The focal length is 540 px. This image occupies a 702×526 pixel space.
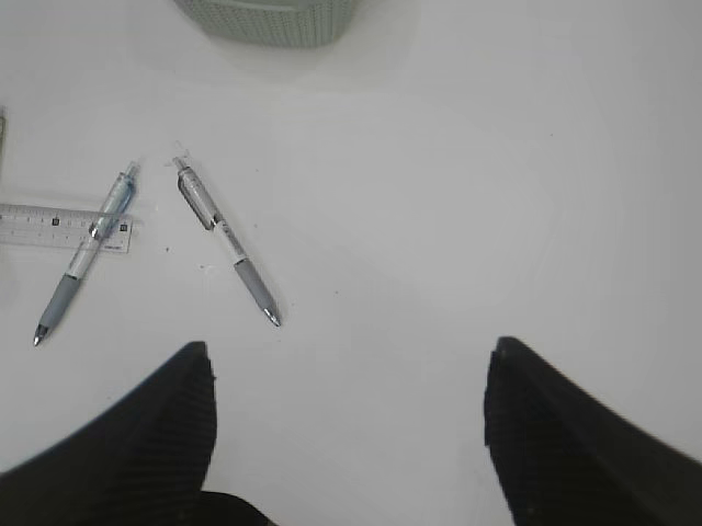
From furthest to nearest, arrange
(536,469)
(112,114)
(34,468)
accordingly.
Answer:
1. (112,114)
2. (536,469)
3. (34,468)

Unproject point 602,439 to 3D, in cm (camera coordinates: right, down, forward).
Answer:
(3.6, 2.9, 7.9)

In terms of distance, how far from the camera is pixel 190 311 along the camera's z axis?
1.317 feet

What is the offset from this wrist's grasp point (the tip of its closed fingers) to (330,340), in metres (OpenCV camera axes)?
(-0.015, 0.047, 0.277)

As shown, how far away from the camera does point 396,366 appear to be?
0.396 m

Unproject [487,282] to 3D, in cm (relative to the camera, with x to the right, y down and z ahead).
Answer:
(10.1, 3.0, 40.4)

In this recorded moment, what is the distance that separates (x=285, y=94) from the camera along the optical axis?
0.424 m

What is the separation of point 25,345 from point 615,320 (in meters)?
0.434

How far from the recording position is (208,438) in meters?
0.113

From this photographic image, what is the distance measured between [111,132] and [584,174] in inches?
14.36

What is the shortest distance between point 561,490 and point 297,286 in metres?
0.328

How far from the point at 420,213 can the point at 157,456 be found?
1.113 ft

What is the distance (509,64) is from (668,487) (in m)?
0.407

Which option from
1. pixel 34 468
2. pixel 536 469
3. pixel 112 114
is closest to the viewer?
pixel 34 468

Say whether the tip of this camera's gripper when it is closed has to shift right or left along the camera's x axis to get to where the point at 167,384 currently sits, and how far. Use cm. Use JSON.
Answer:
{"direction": "left", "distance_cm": 3.2}

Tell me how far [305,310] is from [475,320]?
0.127 meters

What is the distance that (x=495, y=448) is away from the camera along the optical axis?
114 millimetres

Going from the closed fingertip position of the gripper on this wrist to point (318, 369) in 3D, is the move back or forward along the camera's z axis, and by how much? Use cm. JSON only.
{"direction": "forward", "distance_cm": 27.5}

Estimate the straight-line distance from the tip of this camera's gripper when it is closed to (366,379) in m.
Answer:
0.284

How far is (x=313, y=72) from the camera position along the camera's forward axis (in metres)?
0.426

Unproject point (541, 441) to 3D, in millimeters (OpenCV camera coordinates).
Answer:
(32, 33, 91)

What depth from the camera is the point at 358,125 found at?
16.54 inches

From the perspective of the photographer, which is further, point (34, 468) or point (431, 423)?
point (431, 423)

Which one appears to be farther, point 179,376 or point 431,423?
point 431,423

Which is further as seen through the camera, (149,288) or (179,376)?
(149,288)

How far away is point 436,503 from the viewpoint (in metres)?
0.384

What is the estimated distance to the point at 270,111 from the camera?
422 mm
